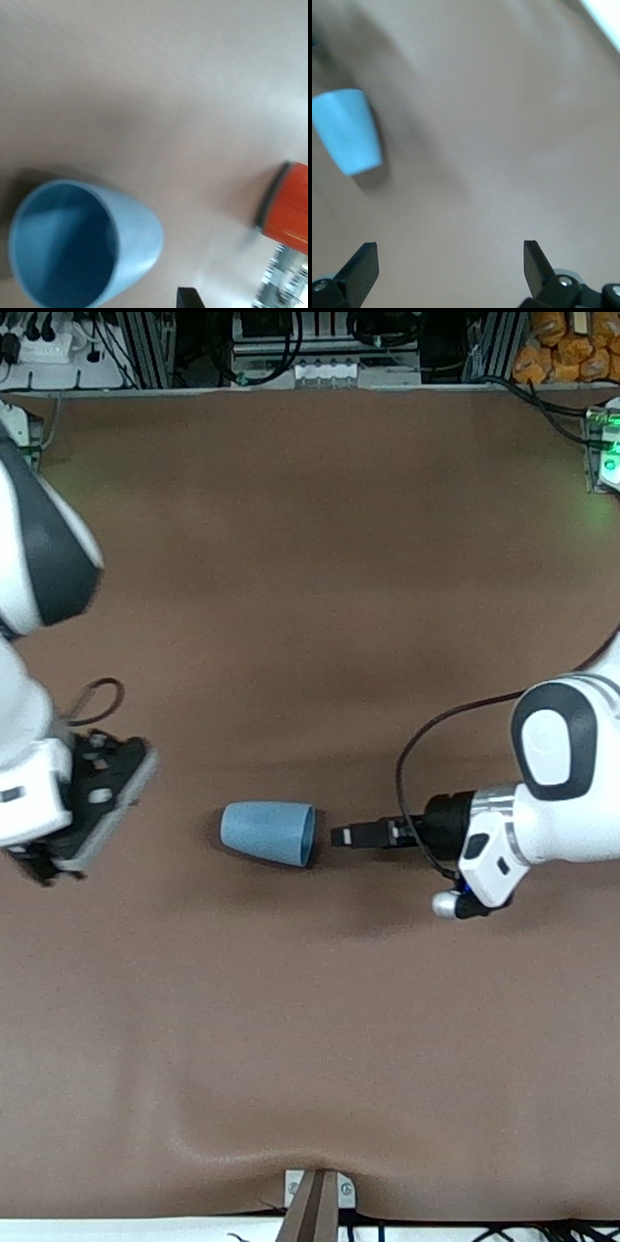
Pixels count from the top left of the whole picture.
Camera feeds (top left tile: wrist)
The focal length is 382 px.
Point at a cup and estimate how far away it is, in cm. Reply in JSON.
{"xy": [79, 247], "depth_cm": 28.2}
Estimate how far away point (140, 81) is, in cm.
28.5
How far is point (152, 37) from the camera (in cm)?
27.7
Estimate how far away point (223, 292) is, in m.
0.775
